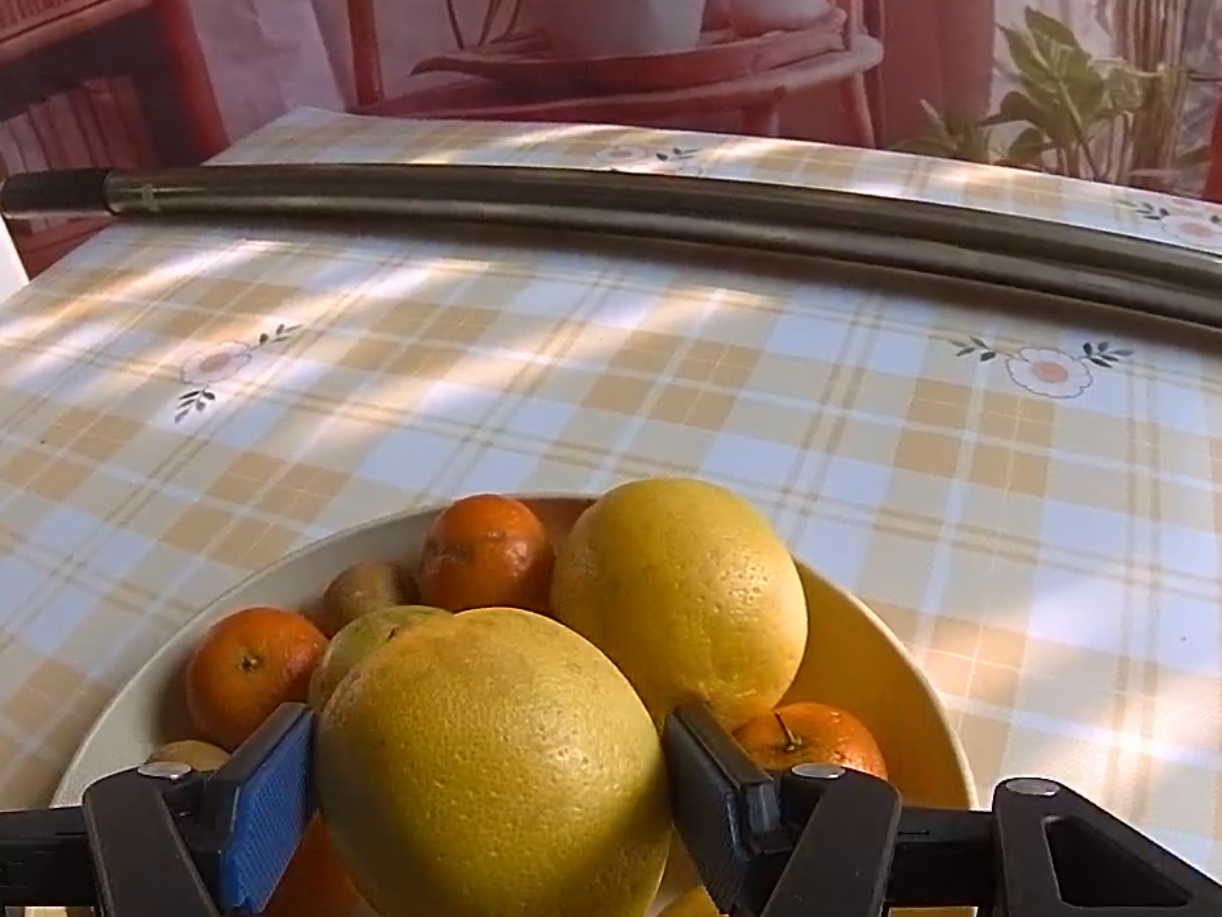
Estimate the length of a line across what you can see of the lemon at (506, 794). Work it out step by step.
True size ≈ 4.5 cm
Opposite edges: (318, 794), (666, 794)
Size in pixels = 666 − 318 = 348 px
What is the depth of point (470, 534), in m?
0.23
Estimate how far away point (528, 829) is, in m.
0.11
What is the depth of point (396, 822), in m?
0.12
